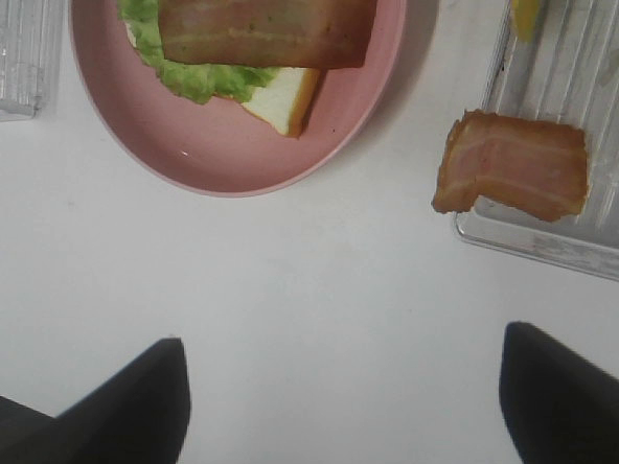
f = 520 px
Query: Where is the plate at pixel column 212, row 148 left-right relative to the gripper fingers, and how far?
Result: 72 mm to the left
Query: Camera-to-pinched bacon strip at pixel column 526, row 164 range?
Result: 270 mm
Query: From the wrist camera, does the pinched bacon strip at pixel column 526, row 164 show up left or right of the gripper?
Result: right
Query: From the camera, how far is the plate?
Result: 327 mm
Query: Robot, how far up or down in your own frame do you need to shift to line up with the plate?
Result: 3 mm up
